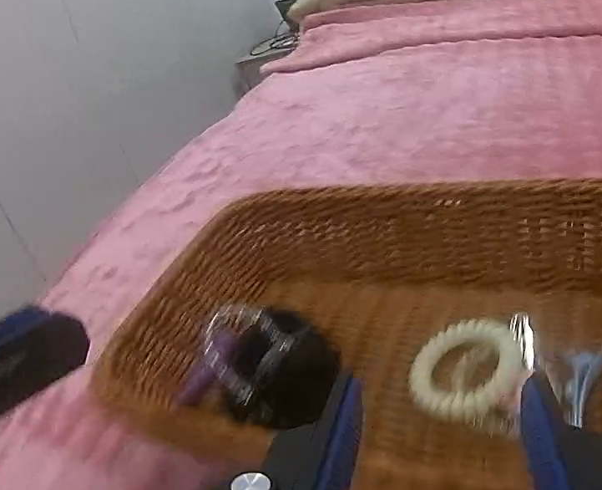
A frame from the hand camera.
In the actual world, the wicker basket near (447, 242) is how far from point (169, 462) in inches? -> 8.3
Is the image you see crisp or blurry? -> It is somewhat blurry, especially around the items near your gripper.
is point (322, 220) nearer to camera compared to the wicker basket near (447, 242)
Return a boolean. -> false
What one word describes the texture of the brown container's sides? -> Woven
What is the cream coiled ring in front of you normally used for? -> Tying up hair
